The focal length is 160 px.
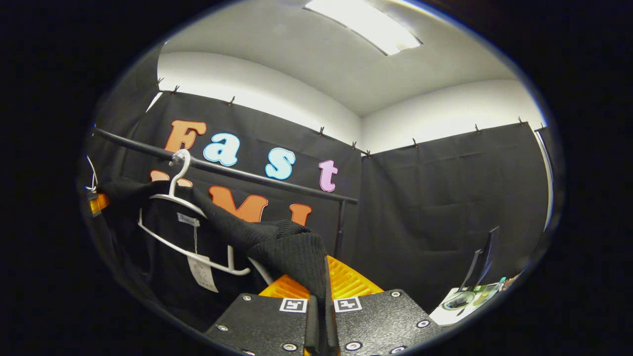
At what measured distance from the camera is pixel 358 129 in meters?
2.617

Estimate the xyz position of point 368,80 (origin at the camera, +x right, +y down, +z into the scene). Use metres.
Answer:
(0.757, -1.722, 1.827)

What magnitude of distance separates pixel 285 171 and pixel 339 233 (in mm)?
791

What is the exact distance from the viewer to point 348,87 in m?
2.056

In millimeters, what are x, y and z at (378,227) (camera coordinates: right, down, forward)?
(517, 440, 1235)

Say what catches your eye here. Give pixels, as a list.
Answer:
- hanger [180, 200]
- small table [448, 316]
- paper tag [200, 272]
- dark screen [482, 259]

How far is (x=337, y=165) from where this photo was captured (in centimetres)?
142.8

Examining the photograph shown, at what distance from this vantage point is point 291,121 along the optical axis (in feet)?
4.133

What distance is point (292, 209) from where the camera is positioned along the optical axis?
41.25 inches

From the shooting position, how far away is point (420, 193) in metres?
1.065

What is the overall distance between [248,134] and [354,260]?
146.4 cm

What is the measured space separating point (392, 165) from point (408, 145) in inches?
11.82

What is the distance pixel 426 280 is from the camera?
0.707m

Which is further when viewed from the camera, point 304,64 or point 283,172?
point 304,64

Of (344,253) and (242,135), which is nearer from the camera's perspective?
(242,135)

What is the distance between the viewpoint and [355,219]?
138.0cm

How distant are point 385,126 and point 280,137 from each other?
68.38 inches

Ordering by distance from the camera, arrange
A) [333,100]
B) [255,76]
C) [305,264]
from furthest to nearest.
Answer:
[333,100] > [255,76] > [305,264]
